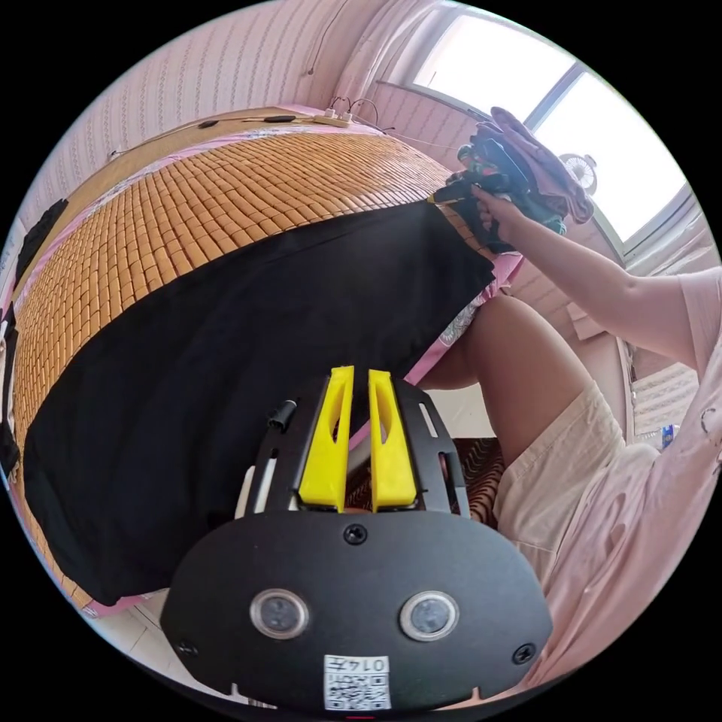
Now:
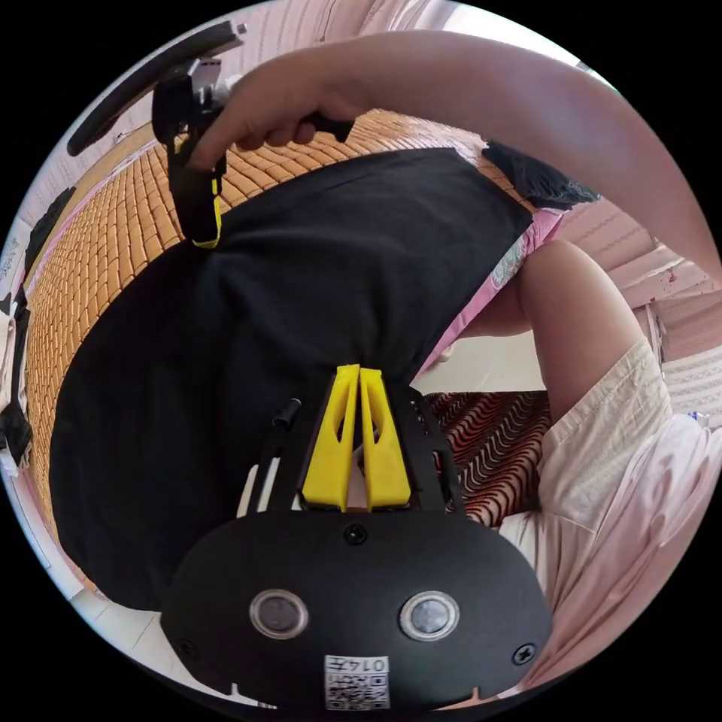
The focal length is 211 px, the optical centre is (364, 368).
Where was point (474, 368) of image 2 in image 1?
[443, 407]
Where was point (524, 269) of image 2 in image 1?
[477, 322]
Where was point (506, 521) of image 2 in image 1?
hidden
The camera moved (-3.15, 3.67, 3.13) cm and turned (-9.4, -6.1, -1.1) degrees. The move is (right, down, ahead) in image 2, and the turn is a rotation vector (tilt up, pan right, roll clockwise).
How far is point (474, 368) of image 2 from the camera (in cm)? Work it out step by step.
Match in image 1: (443, 407)
Lens distortion: too large to triangulate
Estimated depth: about 82.2 cm
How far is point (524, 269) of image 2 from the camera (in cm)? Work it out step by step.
Match in image 1: (477, 322)
Lens distortion: too large to triangulate
Estimated depth: about 29.0 cm
